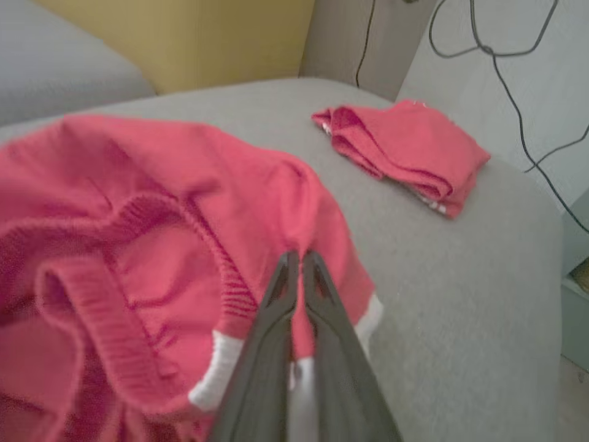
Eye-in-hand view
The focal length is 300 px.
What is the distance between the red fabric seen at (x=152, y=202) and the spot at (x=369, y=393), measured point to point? The 3D distance between the red fabric seen at (x=152, y=202) and the spot at (x=369, y=393) comes to 105 mm.
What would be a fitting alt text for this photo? A gripper reaches toward crumpled reddish-pink fabric on a grey surface, with a folded piece behind it.
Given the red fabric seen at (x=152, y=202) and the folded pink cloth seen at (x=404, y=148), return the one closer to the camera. Of the folded pink cloth seen at (x=404, y=148) and the red fabric seen at (x=152, y=202), the one nearer the lens is the red fabric.
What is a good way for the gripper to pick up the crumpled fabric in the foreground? Pinch a raised fold gently
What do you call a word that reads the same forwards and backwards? A palindrome
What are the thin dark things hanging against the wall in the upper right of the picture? Cables
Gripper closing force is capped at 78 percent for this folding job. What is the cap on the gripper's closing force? 78 percent
